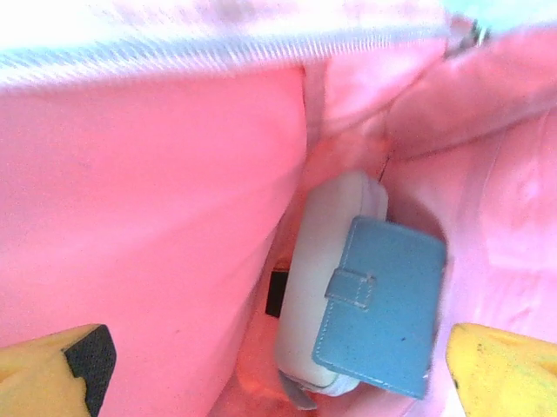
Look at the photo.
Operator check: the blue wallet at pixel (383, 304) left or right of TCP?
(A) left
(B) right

B

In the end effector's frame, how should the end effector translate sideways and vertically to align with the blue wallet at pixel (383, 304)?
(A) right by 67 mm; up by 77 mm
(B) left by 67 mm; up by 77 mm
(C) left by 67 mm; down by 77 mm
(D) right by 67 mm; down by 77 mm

D

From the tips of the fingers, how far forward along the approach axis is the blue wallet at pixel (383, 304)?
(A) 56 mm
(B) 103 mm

B

